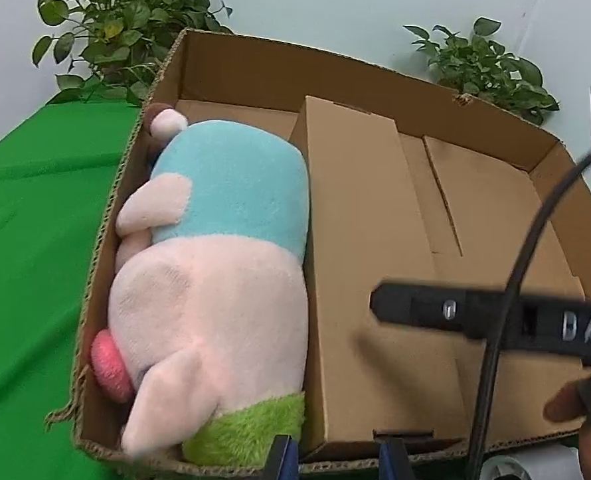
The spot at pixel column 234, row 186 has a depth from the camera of nineteen centimetres.
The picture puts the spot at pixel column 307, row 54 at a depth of thirty-seven centimetres.
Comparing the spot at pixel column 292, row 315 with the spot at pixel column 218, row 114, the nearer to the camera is the spot at pixel column 292, row 315.
